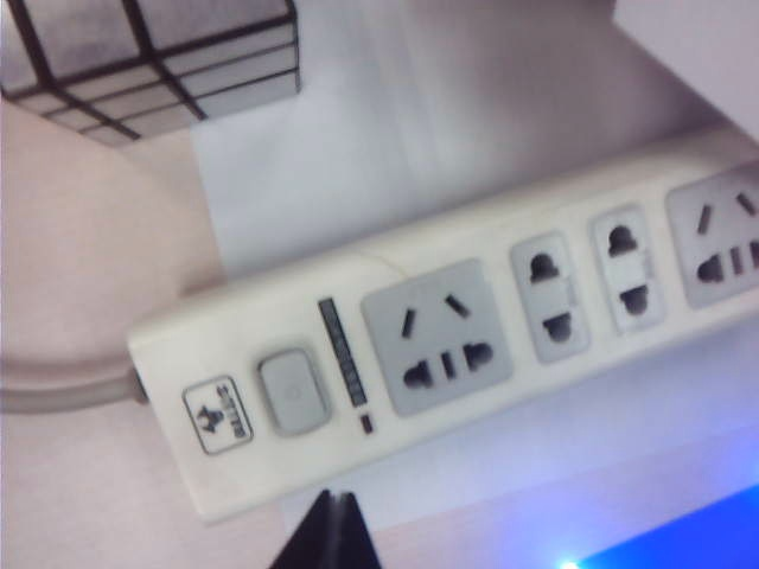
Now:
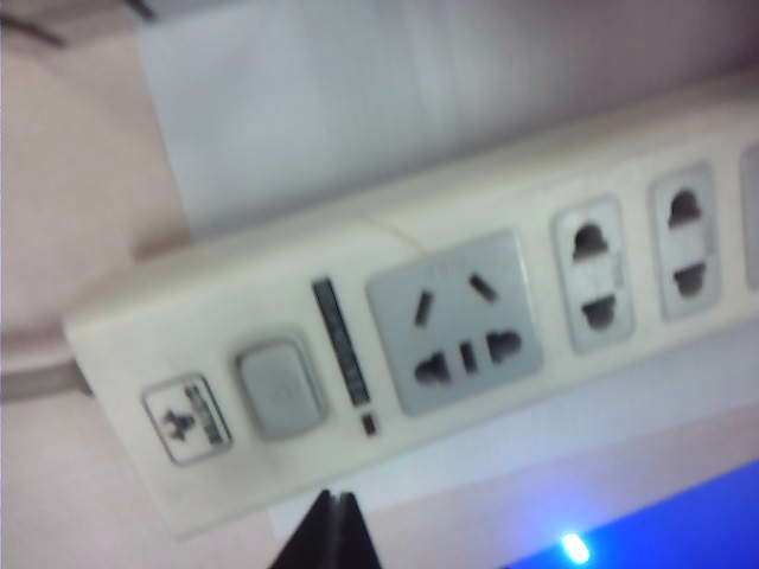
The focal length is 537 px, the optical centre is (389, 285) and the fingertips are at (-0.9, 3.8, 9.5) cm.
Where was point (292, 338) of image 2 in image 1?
[302, 347]
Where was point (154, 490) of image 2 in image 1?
[188, 476]
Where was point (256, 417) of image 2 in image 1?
[273, 414]
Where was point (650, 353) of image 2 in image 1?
[608, 365]
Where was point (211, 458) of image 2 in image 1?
[236, 449]
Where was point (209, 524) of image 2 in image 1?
[234, 513]
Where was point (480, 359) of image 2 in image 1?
[459, 367]
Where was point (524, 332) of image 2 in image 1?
[495, 344]
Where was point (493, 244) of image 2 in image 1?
[464, 271]
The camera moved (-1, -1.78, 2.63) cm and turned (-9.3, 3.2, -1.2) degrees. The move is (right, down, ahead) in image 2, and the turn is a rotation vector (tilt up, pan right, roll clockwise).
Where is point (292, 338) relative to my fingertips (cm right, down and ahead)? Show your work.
Match in image 1: (302, 347)
Lens distortion: small
Without the rotation = (302, 347) rotated by (9.3, -3.2, 1.2) degrees = (271, 258)
Disparity in y = 258 - 338 = -80 px
Pixels from centre = 258 - 285 = -27 px
Depth = (focal length × move down - pixels from centre × move ahead) / disparity = (537 × (-1.78) - (-27) × 2.63) / (-80) = (-955.86 - (-71.01)) / (-80) = -884.85 / (-80) = 11.1 cm
Right of the camera = (x - centre x) × depth / focal length = (292 - 389) × 11.1 / 537 = -2.0 cm
Down from the camera = (y - centre y) × depth / focal length = (338 - 285) × 11.1 / 537 = 1.1 cm
From the fingertips = (right, down, depth) - fingertips = (-2.0, 1.1, 11.1) - (-0.9, 3.8, 9.5) = (-1.1, -2.7, 1.6) cm
Between the fingers? no
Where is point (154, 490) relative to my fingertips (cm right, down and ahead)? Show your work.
Match in image 1: (188, 476)
Lens distortion: small
Without the rotation = (188, 476) rotated by (9.3, -3.2, 1.2) degrees = (159, 381)
Disparity in y = 381 - 490 = -109 px
Pixels from centre = 381 - 285 = 96 px
Depth = (focal length × move down - pixels from centre × move ahead) / disparity = (537 × (-1.78) - 96 × 2.63) / (-109) = (-955.86 - 252.48) / (-109) = -1208.34 / (-109) = 11.1 cm
Right of the camera = (x - centre x) × depth / focal length = (154 - 389) × 11.1 / 537 = -4.9 cm
Down from the camera = (y - centre y) × depth / focal length = (490 - 285) × 11.1 / 537 = 4.2 cm
From the fingertips = (right, down, depth) - fingertips = (-4.9, 4.2, 11.1) - (-0.9, 3.8, 9.5) = (-4.0, 0.4, 1.6) cm
Between the fingers? maybe
